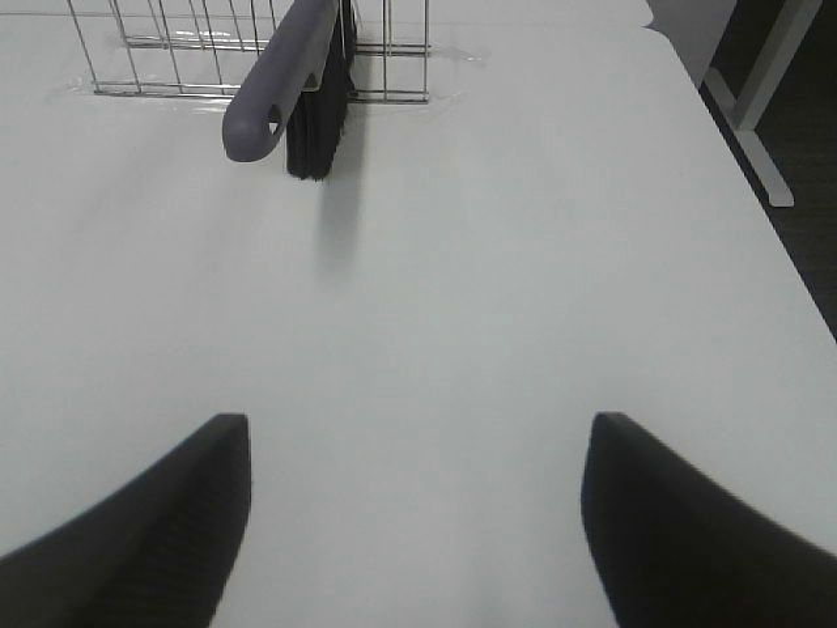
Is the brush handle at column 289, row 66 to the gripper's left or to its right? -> Left.
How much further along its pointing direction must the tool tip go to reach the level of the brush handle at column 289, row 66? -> 31 cm.
